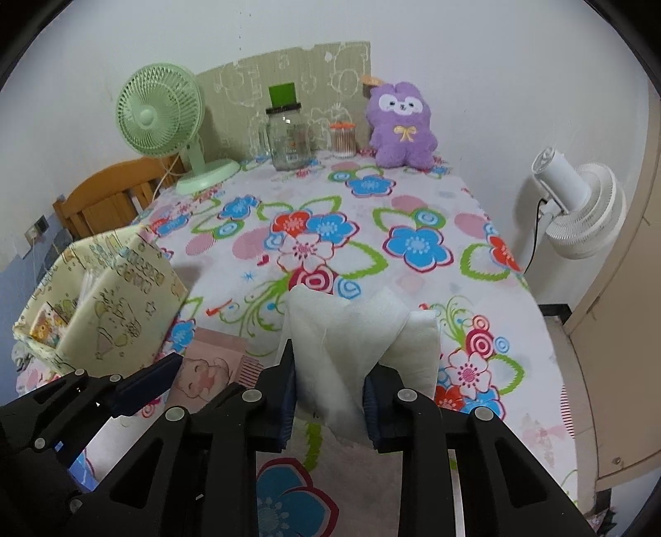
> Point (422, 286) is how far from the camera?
Roughly 23.4 centimetres.
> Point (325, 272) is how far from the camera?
Roughly 25.9 centimetres.
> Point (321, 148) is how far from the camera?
Roughly 58.3 centimetres.
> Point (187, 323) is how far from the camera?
Roughly 23.0 centimetres.
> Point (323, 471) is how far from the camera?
Roughly 13.2 centimetres.
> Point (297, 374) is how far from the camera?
Roughly 10.2 centimetres.
